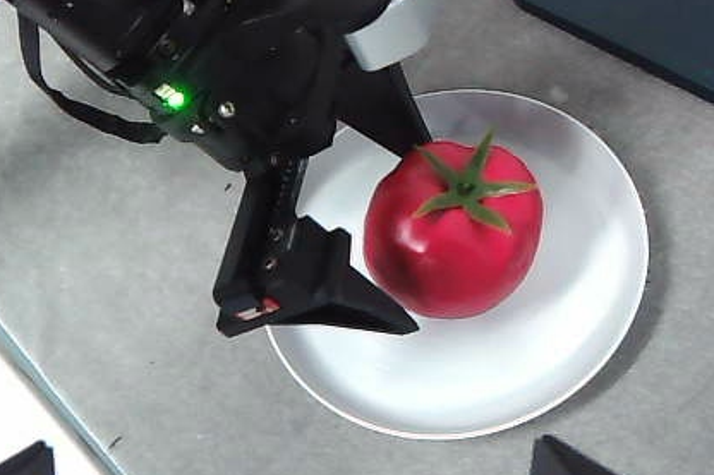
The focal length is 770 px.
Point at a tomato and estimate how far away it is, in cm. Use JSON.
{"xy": [452, 234], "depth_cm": 30.5}
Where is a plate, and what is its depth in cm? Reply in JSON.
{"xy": [502, 374], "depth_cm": 35.5}
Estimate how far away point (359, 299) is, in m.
0.29
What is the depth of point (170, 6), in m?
0.24
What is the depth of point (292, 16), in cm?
23.7
